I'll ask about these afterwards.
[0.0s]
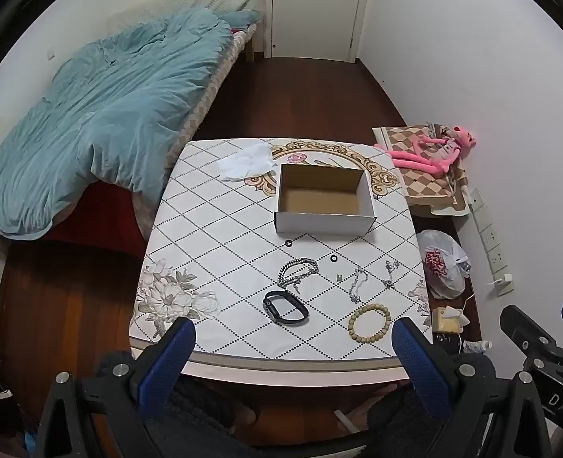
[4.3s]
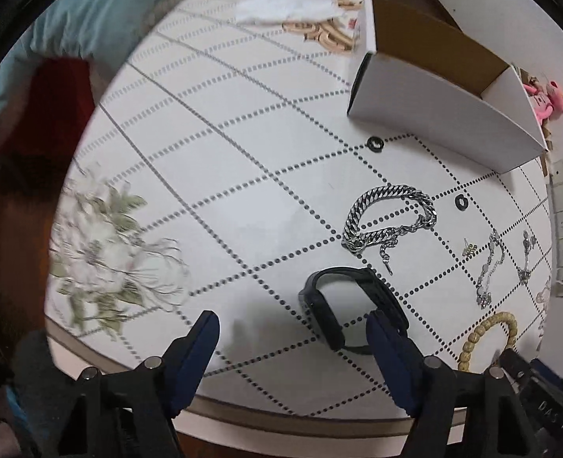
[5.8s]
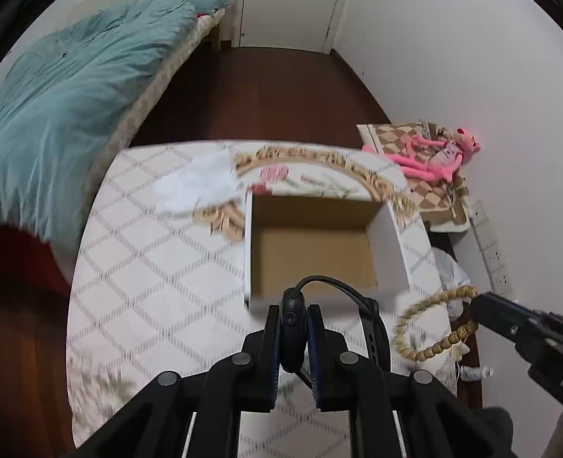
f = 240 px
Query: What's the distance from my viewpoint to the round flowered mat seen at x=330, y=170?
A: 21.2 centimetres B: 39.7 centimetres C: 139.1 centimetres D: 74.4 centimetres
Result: B
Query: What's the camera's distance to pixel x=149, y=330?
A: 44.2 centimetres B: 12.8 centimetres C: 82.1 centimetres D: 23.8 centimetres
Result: D
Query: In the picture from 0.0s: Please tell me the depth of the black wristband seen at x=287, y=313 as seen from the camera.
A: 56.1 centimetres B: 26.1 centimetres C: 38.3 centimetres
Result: C
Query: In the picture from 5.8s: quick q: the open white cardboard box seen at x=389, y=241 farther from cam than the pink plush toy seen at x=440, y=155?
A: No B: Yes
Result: A
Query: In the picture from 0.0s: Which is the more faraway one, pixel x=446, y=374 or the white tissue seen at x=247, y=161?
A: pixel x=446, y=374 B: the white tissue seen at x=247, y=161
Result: B
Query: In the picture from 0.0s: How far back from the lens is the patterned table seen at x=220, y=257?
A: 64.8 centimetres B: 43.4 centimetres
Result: B
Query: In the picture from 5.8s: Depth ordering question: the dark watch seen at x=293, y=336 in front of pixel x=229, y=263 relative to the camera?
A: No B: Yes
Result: B
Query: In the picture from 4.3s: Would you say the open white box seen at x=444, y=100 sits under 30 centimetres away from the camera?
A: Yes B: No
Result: A
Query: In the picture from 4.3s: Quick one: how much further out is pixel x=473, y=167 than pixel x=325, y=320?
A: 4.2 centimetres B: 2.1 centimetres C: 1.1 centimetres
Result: A
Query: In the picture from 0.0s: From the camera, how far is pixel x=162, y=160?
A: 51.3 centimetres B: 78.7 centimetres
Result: A
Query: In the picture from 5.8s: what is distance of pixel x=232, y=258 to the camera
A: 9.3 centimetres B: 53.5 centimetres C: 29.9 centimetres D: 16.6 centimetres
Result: C
